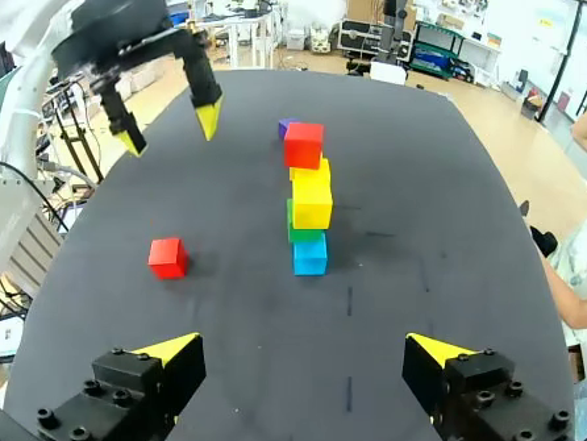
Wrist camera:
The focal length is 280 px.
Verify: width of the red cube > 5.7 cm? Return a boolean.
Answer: false
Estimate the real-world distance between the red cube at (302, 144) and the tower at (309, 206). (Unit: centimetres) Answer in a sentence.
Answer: The red cube and the tower are 5 cm apart.
